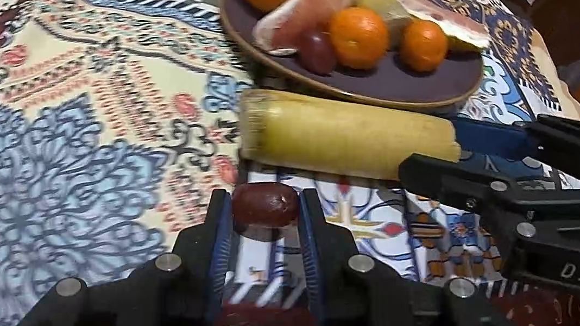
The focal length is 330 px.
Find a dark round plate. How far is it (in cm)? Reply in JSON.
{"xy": [391, 85], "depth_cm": 19.2}
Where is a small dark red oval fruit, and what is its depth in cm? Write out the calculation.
Location: (270, 205)
Edge pixels: (265, 182), (265, 226)
Span in the image = 226 - 182 = 44 px
Physical span ≈ 1.7 cm
Depth = focal length * physical span / span in the image = 330 * 1.7 / 44 = 12.8 cm
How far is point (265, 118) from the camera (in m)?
0.14
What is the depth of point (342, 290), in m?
0.07
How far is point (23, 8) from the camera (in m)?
0.19
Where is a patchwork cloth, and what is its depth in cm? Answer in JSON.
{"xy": [62, 124], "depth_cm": 14.0}
